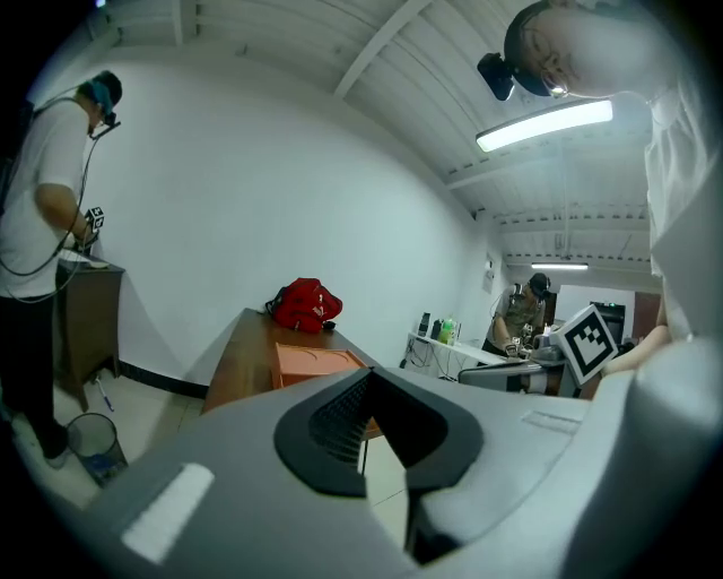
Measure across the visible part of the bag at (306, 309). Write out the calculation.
Real span ≈ 30.8 cm
Opposite edges: (286, 287), (322, 326)
Span in pixels = sqrt((322 - 286)^2 + (326 - 287)^2) = 53 px
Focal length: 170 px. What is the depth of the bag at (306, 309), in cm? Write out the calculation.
Depth = focal length * real span / span in pixels = 170 * 30.8 / 53 = 98.8 cm
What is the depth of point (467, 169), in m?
1.693
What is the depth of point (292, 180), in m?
1.013
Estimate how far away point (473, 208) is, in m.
2.426
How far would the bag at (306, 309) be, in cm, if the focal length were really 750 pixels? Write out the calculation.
Depth = focal length * real span / span in pixels = 750 * 30.8 / 53 = 435.8 cm
